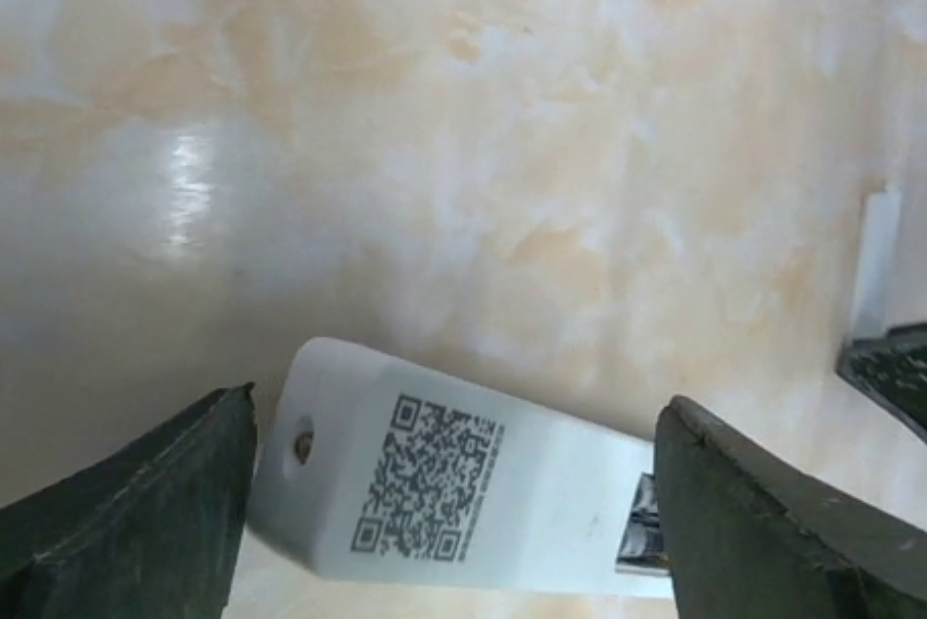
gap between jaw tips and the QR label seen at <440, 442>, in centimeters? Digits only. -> 0.5
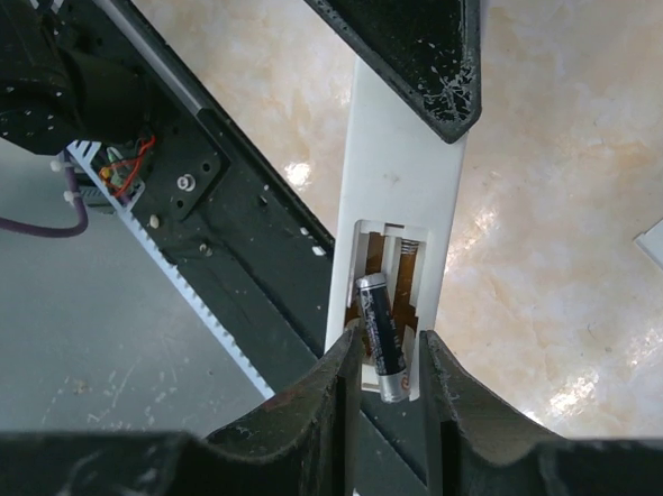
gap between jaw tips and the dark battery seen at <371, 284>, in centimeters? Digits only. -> 1.9
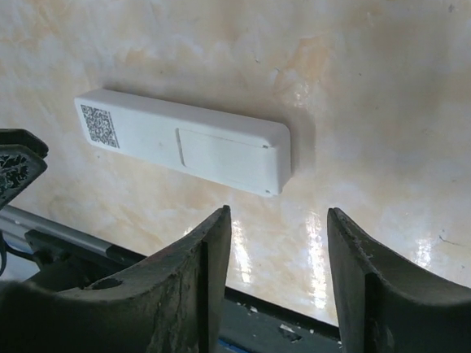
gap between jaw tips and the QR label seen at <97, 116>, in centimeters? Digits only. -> 14.6
